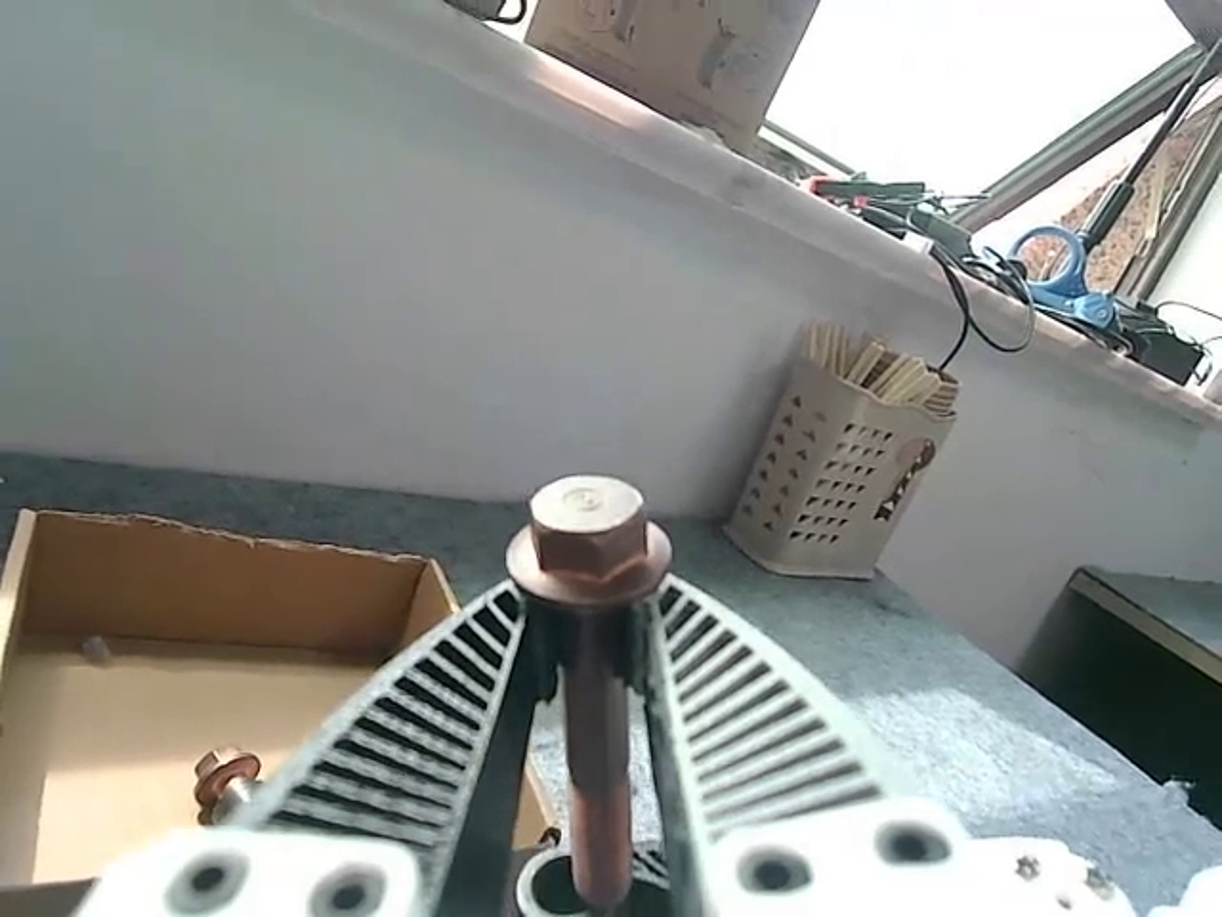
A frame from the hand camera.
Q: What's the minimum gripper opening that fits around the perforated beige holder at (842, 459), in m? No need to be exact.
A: Somewhere near 0.12 meters.
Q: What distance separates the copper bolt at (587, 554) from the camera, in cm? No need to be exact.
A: 11 centimeters from the camera.
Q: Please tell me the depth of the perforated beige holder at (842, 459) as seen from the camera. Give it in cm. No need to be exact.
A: Looks like 60 centimeters.
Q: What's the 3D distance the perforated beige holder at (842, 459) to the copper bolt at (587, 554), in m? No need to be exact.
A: I get 0.52 meters.
